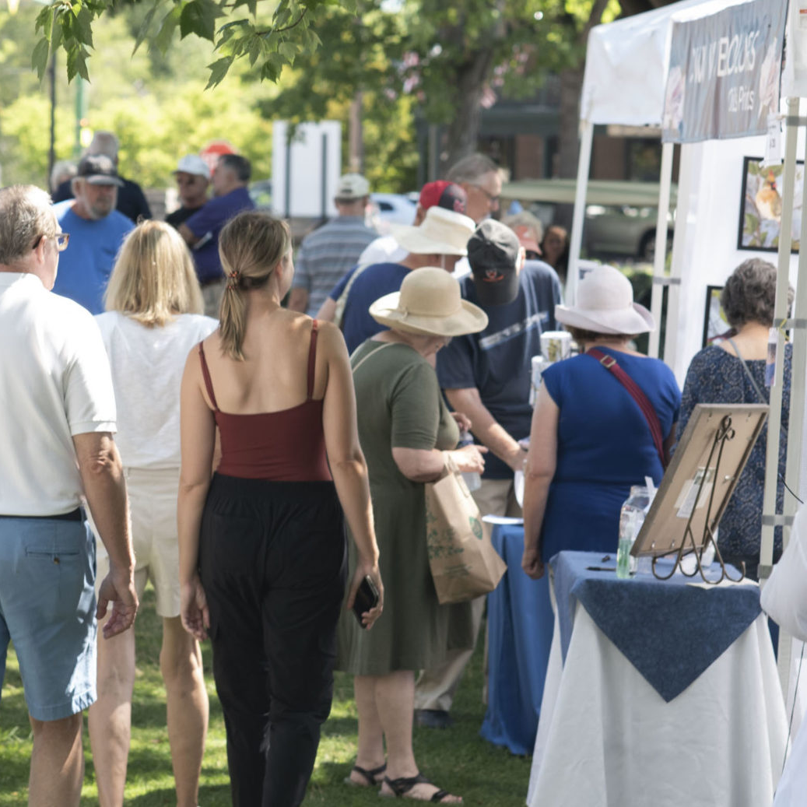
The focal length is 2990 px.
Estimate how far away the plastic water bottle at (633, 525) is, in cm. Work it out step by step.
Edges: (643, 485), (620, 578)
Physical span ≈ 28.5 cm
Apparent span = √((643 - 620)² + (578 - 485)²) = 96 px
Depth = focal length × physical span / apparent span = 2990 × 28.5 / 96 = 887.7 cm
